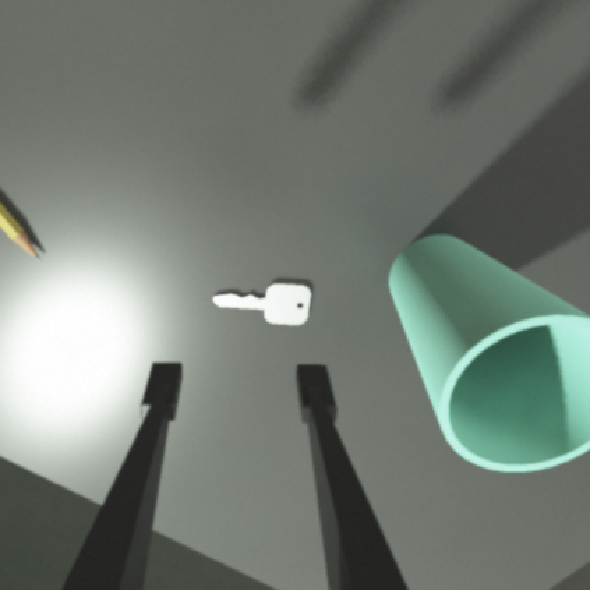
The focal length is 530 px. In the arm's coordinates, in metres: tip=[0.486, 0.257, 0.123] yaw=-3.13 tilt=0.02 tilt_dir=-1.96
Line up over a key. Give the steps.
Key: at (275, 301)
Where the gripper would land: (239, 268)
Gap right in the image ≈ 0.020 m
Gap up in the image ≈ -0.017 m
Image right, in the arm's axes = (cos(yaw), sin(yaw)) = (cos(-3.13), sin(-3.13)) = (-1.000, -0.012)
Image up, in the arm's axes = (-sin(yaw), cos(yaw)) = (0.012, -1.000)
Move = gap right · image right + gap up · image up = 0.020 · (-1.000, -0.012) + (-0.017) · (0.012, -1.000) = (-0.020, 0.017) m
Goal = tip + move = (0.486, 0.257) + (-0.020, 0.017) = (0.466, 0.274) m
Distance to move = √((-0.020)² + 0.017²) = 0.026 m
Lined up to begin with (within 0.02 m)? 0.026 ≥ 0.02, so no
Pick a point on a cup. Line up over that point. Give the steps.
Cup: at (518, 377)
Where the gripper would land: (239, 268)
Gap right in the image ≈ 0.121 m
Gap up in the image ≈ -0.021 m
Image right, in the arm's axes = (cos(yaw), sin(yaw)) = (cos(-3.13), sin(-3.13)) = (-1.000, -0.012)
Image up, in the arm's axes = (-sin(yaw), cos(yaw)) = (0.012, -1.000)
Move = gap right · image right + gap up · image up = 0.121 · (-1.000, -0.012) + (-0.021) · (0.012, -1.000) = (-0.121, 0.020) m
Goal = tip + move = (0.486, 0.257) + (-0.121, 0.020) = (0.365, 0.277) m
Distance to move = √((-0.121)² + 0.020²) = 0.123 m
Lined up to begin with (within 0.02 m)? 0.123 ≥ 0.02, so no
